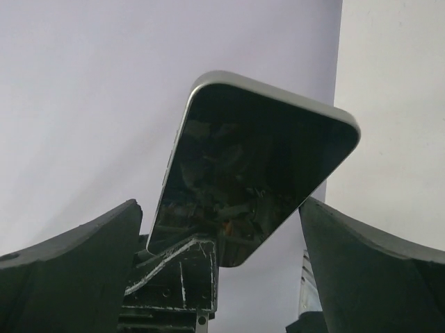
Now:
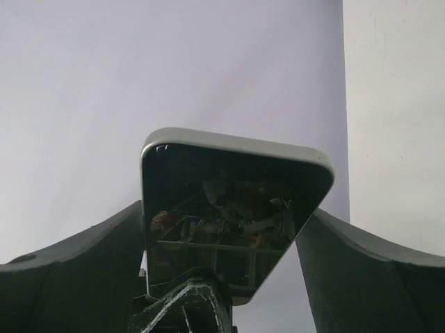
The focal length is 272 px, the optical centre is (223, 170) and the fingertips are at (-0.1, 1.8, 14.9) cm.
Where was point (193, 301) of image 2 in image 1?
[193, 257]
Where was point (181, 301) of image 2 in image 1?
[180, 256]
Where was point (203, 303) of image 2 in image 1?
[201, 260]
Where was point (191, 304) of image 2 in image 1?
[189, 260]
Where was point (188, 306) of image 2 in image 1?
[185, 262]
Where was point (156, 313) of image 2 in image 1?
[152, 268]
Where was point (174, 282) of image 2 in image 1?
[175, 238]
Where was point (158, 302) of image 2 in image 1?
[154, 258]
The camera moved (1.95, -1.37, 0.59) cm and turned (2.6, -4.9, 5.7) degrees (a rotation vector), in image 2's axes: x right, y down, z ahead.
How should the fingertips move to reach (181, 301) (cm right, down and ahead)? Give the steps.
Match in image 1: (180, 256)
Lens distortion: small
With the camera's turn undone = (180, 256) rotated by (-2.6, 4.9, -5.7) degrees = (212, 272)
Parallax in x = 212 - 181 = 31 px
Pixels from centre = 212 - 223 = -11 px
Depth = (focal length × move right - pixels from centre × move ahead) / parallax = (272 × 1.95 - (-11) × 0.59) / 31 = (530.4 - (-6.49)) / 31 = 536.89 / 31 = 17.3 cm
Right of the camera = (x - centre x) × depth / focal length = (181 - 223) × 17.3 / 272 = -2.7 cm
Down from the camera = (y - centre y) × depth / focal length = (301 - 170) × 17.3 / 272 = 8.3 cm
From the fingertips = (right, down, depth) - fingertips = (-2.7, 8.3, 17.3) - (-0.1, 1.8, 14.9) = (-2.6, 6.5, 2.4) cm
Between the fingers? no
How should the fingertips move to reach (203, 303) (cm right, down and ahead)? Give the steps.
Match in image 1: (201, 260)
Lens distortion: small
With the camera's turn undone = (201, 260) rotated by (-2.6, 4.9, -5.7) degrees = (234, 274)
Parallax in x = 234 - 203 = 31 px
Pixels from centre = 234 - 223 = 11 px
Depth = (focal length × move right - pixels from centre × move ahead) / parallax = (272 × 1.95 - 11 × 0.59) / 31 = (530.4 - 6.49) / 31 = 523.91 / 31 = 16.9 cm
Right of the camera = (x - centre x) × depth / focal length = (203 - 223) × 16.9 / 272 = -1.2 cm
Down from the camera = (y - centre y) × depth / focal length = (303 - 170) × 16.9 / 272 = 8.3 cm
From the fingertips = (right, down, depth) - fingertips = (-1.2, 8.3, 16.9) - (-0.1, 1.8, 14.9) = (-1.1, 6.5, 2.0) cm
Between the fingers? no
